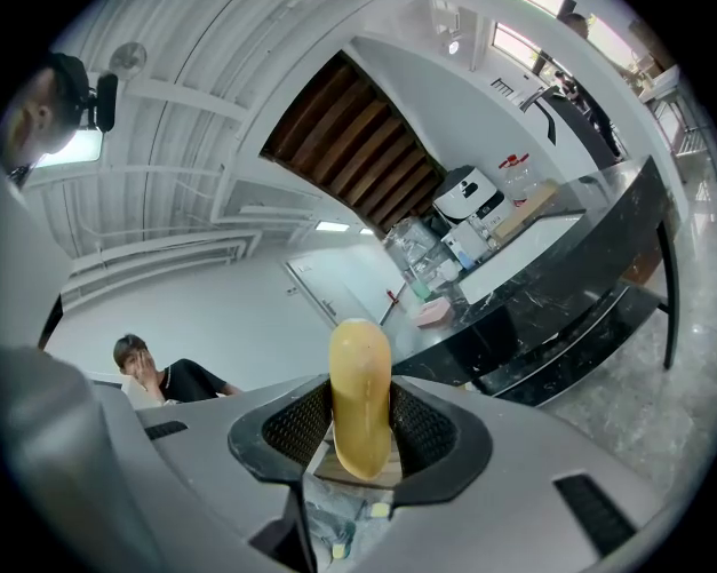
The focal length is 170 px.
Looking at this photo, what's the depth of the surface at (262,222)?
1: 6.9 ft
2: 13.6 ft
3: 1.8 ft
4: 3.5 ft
1: 6.9 ft

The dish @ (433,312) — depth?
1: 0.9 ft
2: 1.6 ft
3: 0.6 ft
2: 1.6 ft

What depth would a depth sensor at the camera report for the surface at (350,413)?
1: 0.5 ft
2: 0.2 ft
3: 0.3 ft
3: 0.3 ft

